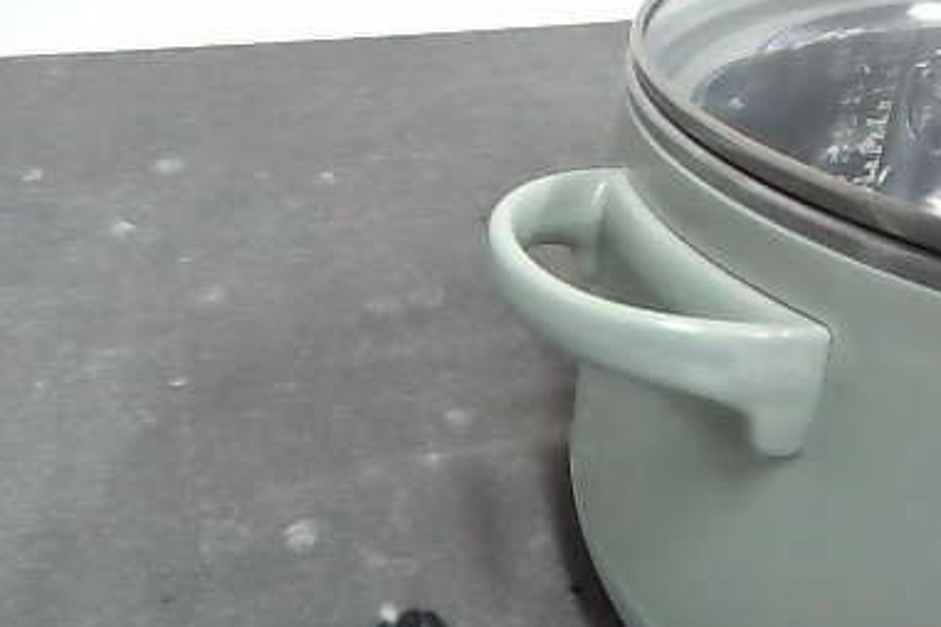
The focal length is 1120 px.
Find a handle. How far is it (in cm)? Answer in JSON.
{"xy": [756, 361], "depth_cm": 17.9}
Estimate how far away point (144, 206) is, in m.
0.512
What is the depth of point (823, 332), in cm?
17.7
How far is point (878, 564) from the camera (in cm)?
18.7
